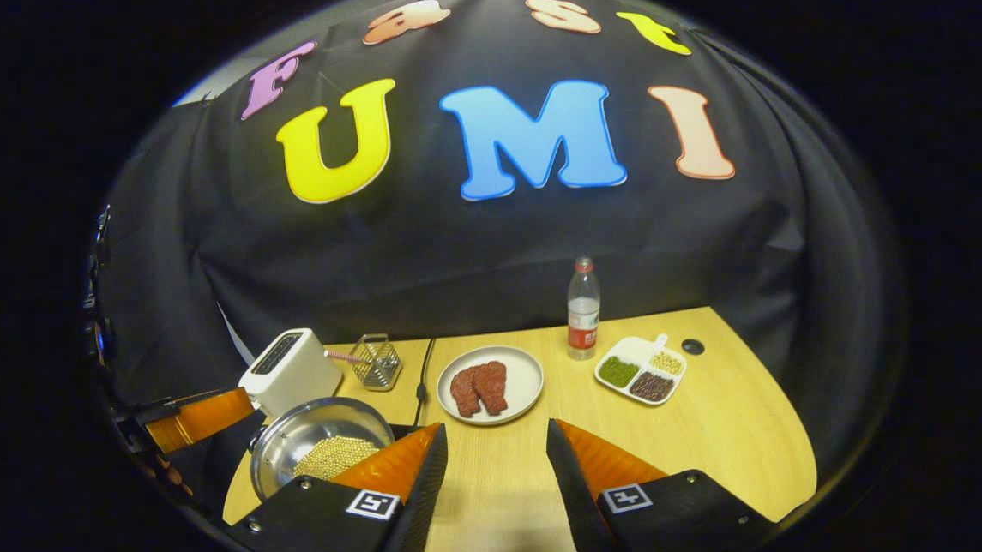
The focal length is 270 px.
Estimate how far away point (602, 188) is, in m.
0.472
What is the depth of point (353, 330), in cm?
67.4
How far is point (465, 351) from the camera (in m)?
0.647
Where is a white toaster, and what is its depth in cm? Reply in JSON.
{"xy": [292, 376], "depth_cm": 40.5}
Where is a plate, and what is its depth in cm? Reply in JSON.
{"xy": [524, 368], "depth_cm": 55.1}
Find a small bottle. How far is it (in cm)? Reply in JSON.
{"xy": [585, 295], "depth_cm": 47.6}
